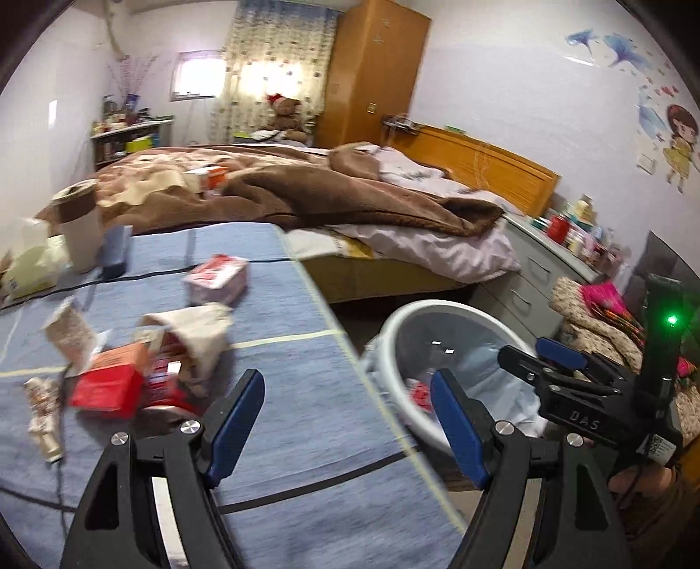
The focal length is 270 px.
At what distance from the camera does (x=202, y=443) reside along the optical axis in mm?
66

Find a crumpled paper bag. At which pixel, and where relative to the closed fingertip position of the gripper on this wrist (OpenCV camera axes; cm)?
[199, 326], offset (-11.9, -1.5, 6.5)

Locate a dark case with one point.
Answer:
[116,249]

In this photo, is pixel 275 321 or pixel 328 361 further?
pixel 275 321

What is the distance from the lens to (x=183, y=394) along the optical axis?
0.16 m

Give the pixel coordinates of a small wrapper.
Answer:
(43, 413)

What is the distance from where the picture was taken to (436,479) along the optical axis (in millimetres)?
185

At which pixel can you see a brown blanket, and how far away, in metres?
(328, 193), 0.691 metres

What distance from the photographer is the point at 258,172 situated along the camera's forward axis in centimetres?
69.3

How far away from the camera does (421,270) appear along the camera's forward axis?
0.82 meters

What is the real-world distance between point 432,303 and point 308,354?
0.20m

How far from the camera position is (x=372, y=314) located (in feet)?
3.62

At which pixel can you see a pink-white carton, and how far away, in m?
(216, 279), 0.275 m

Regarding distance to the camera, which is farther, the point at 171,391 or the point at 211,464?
the point at 171,391

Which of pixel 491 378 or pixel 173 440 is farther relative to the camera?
pixel 491 378

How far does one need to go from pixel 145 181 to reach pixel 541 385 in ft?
3.35

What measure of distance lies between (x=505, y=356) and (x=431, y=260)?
0.63 metres

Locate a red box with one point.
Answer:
(111, 387)

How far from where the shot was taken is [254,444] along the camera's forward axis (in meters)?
0.18

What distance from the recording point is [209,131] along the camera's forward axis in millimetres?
1940

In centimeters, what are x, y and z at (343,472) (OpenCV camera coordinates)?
(-0.2, 13.2, 18.0)

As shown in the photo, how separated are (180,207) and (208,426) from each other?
0.63 meters

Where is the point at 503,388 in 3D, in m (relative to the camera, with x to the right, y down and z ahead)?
(0.236, 0.128, 0.339)
